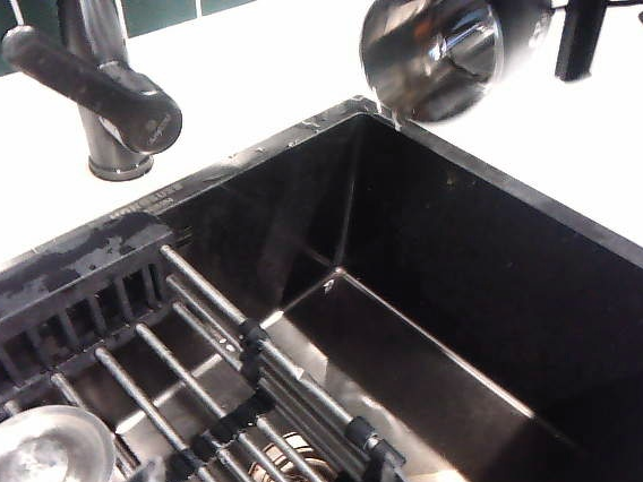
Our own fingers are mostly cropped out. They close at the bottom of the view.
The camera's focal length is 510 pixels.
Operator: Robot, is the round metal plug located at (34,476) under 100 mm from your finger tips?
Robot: no
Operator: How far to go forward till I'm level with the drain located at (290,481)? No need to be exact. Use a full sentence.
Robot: Along the tool axis, the drain located at (290,481) sits beyond the tool tip by 15 cm.
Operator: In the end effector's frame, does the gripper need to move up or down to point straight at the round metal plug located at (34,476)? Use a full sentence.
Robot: In the tool frame, the vertical direction toward the round metal plug located at (34,476) is down.
